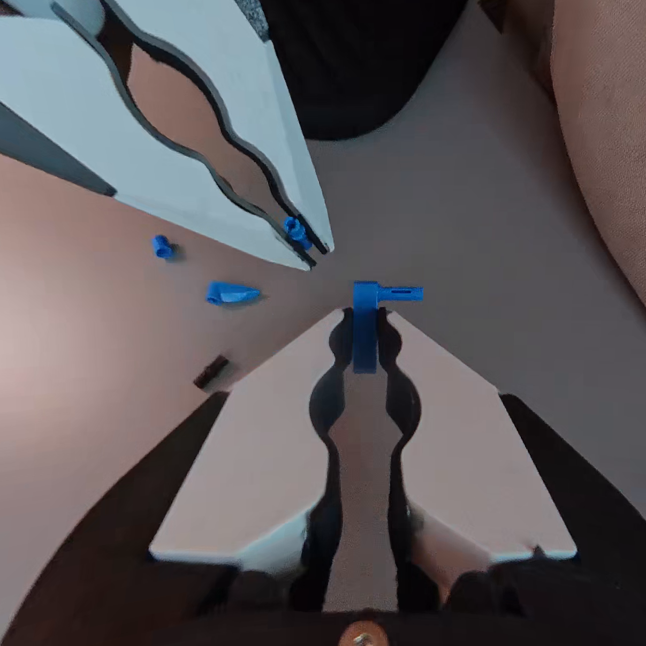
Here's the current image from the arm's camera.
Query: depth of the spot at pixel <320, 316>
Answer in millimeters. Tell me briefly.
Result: Depth: 192 millimeters.
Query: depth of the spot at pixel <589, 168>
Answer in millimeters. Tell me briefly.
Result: Maybe 187 millimeters.
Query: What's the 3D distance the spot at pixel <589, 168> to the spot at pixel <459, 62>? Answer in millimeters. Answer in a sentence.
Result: I'd say 113 millimeters.
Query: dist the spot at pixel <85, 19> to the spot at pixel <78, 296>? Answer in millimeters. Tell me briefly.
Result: 116 millimeters
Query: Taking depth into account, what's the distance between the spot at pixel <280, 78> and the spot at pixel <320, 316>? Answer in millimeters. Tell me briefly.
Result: Roughly 91 millimeters.
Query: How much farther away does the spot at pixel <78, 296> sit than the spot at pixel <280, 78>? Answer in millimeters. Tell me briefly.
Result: About 81 millimeters.
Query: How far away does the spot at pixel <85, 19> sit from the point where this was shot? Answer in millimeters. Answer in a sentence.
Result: Its depth is about 139 millimeters.
